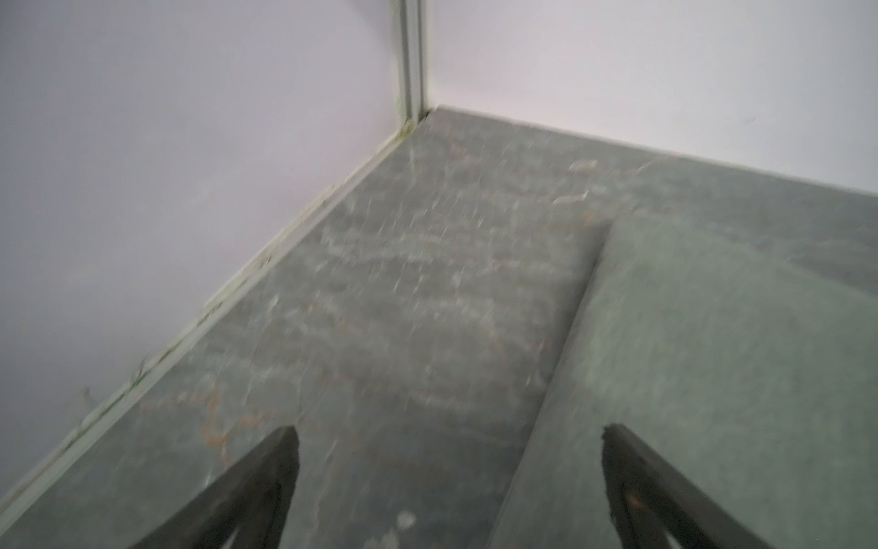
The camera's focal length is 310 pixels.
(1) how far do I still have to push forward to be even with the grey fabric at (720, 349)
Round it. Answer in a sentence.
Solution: Projected onto the approach axis, the distance from the fingertips to the grey fabric at (720, 349) comes to 0.06 m.
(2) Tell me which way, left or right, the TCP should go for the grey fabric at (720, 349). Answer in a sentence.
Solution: With respect to the fingers, the grey fabric at (720, 349) is located on the right.
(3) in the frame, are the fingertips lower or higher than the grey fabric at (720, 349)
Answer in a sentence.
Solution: In the frame, the fingertips appear lower than the grey fabric at (720, 349).
